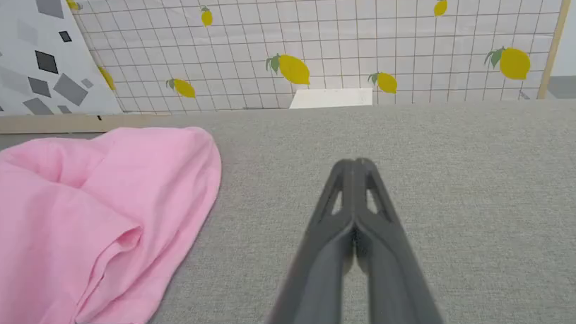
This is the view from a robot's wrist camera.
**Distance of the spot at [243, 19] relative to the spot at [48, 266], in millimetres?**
766 millimetres.

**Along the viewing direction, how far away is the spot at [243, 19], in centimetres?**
88.2 centimetres.

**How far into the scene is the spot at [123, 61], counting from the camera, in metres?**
1.034 metres.

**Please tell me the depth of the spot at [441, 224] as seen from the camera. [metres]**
0.257 metres.

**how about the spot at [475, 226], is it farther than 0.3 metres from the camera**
No.

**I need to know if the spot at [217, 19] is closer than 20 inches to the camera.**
No.

